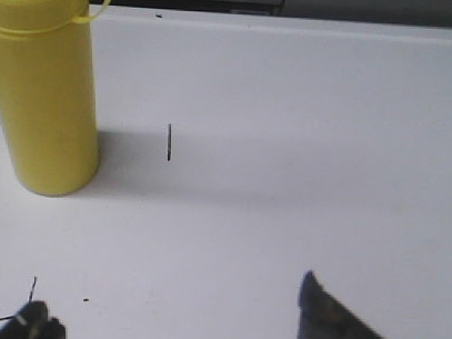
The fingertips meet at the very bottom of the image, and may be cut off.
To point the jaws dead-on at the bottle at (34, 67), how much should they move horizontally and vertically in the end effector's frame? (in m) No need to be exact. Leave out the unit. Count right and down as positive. -0.07, -0.03
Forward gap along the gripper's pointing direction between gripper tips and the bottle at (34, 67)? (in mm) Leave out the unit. 195
